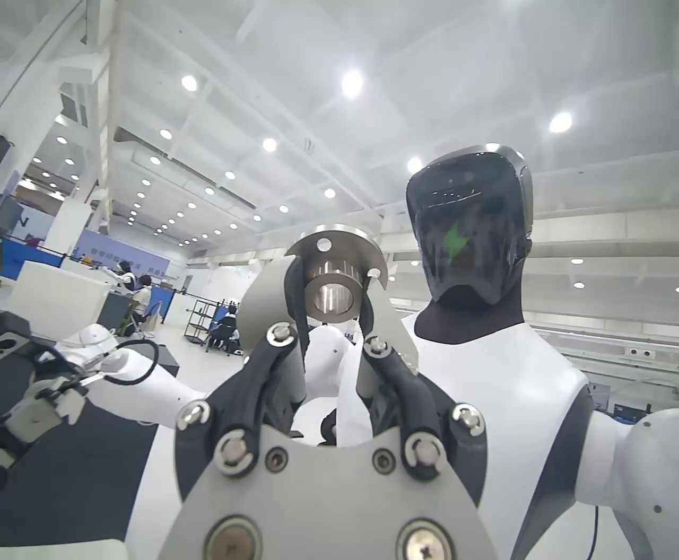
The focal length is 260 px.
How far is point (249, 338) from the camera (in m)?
0.101
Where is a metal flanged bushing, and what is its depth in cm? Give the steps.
Location: (338, 255)
Endpoints: (324, 225), (356, 316)
Span in the image = sqrt((356 - 324)^2 + (316 - 225)^2) = 96 px
Physical span ≈ 5.1 cm
Distance = focal length * physical span / span in the image = 260 * 5.1 / 96 = 13.8 cm
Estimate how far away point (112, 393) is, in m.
0.398
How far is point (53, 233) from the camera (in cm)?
509.0
